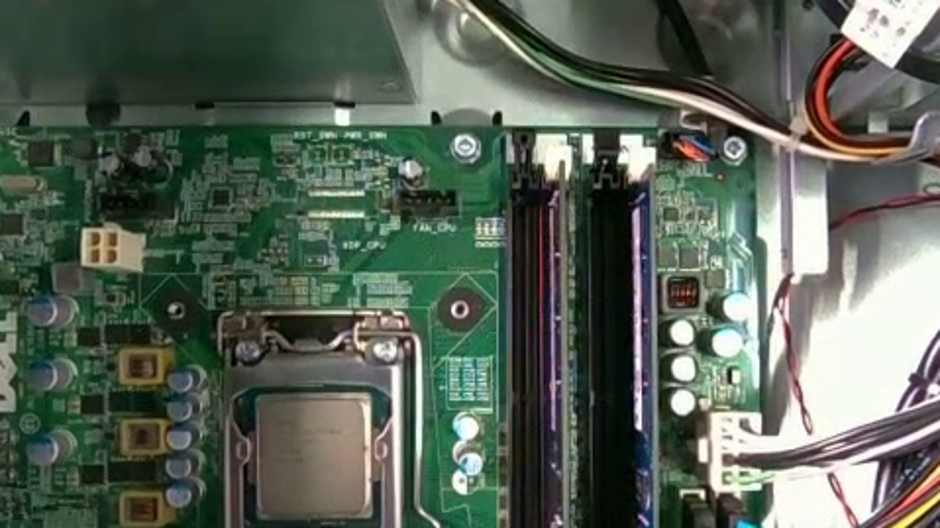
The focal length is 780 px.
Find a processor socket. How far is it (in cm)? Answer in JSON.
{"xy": [316, 452], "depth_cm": 20.1}
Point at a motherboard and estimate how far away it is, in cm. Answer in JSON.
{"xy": [293, 207], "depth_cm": 20.9}
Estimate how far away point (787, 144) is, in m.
0.20
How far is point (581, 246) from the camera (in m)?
0.20
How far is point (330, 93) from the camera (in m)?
0.21
